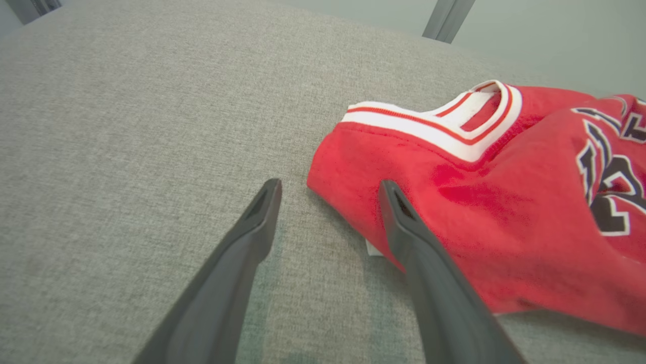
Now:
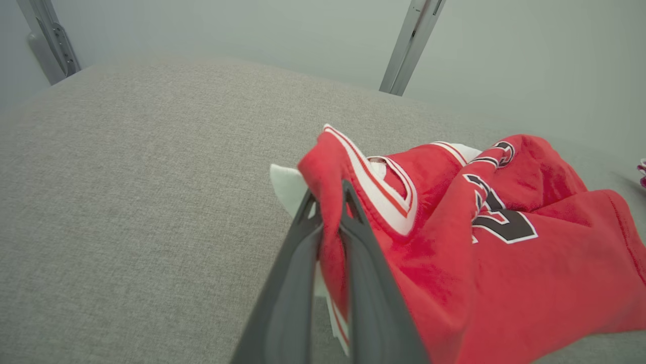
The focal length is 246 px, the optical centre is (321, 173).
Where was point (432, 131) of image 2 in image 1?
hidden
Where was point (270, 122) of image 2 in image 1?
[291, 89]
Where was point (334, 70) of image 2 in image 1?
[366, 13]
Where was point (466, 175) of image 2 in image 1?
moved
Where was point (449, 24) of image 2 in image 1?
out of view
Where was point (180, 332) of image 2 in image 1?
out of view
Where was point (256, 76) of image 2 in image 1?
[268, 17]
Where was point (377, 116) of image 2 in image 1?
[446, 77]
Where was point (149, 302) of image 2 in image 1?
out of view
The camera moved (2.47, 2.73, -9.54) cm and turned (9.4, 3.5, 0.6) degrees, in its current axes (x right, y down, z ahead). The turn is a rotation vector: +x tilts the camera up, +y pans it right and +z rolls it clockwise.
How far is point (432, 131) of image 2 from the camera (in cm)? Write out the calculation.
Same point in image 1: hidden, so can't triangulate
Depth by eye: about 35.0 cm
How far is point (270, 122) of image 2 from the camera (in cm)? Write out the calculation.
Same point in image 1: (291, 89)
Lens distortion: small
Without the rotation = (291, 89) rotated by (-9.4, -3.5, -0.6) degrees = (276, 132)
Parallax in y = 132 - 122 = 10 px
Pixels from centre = 132 - 173 = -41 px
Depth = (focal length * move down - pixels from centre * move ahead) / parallax = (246 * 2.73 - (-41) * (-9.54)) / 10 = (671.58 - 391.14) / 10 = 280.44 / 10 = 28.0 cm
